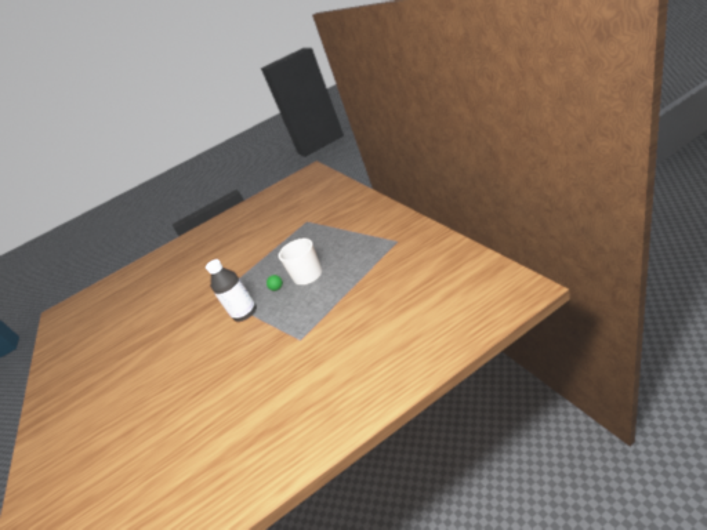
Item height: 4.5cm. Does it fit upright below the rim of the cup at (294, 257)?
Yes
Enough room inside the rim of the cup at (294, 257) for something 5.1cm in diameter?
Yes
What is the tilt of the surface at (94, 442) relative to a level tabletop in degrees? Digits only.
0
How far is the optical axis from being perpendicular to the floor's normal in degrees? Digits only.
34
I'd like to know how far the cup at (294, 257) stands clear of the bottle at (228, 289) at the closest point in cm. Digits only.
10.3
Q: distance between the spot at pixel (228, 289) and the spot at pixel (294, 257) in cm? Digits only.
19.3
